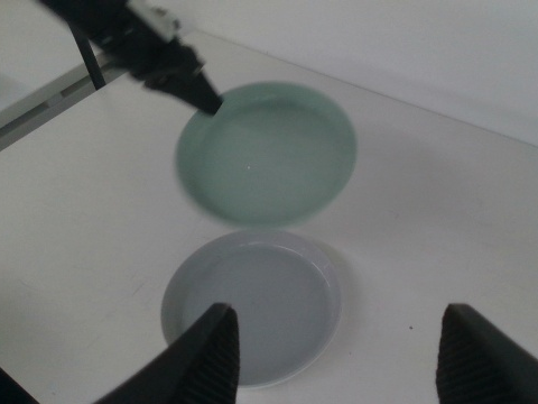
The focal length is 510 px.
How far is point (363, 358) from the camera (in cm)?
48.4
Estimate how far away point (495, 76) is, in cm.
64.7
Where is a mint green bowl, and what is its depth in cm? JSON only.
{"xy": [266, 153], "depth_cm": 53.6}
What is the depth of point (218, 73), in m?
0.847
